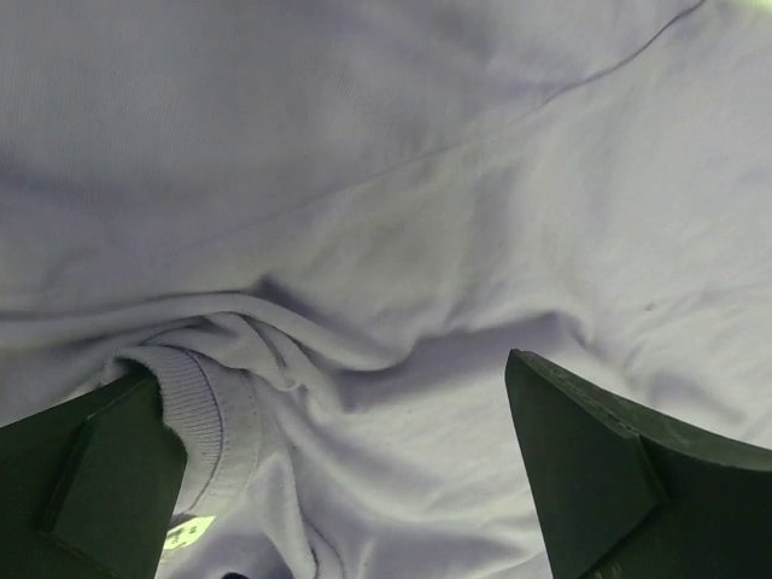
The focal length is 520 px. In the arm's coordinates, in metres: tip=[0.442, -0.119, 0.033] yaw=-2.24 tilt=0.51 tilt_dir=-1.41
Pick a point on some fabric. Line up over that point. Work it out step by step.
Fabric: pixel (297, 202)
Spot straight below the gripper: (330, 319)
Gap right in the image ≈ -0.008 m
Gap up in the image ≈ 0.039 m
Image right, in the arm's axes = (cos(yaw), sin(yaw)) = (cos(-2.24), sin(-2.24)) = (-0.620, -0.784)
Image up, in the arm's axes = (-sin(yaw), cos(yaw)) = (0.784, -0.620)
Move = gap right × image right + gap up × image up = -0.008 × (-0.620, -0.784) + 0.039 × (0.784, -0.620) = (0.036, -0.018) m
New position = tip + move = (0.442, -0.119) + (0.036, -0.018) = (0.478, -0.137) m
Length of the move = √(0.036² + (-0.018)²) = 0.040 m
Lined up before moving (within 0.02 m)? 0.040 ≥ 0.02, so no
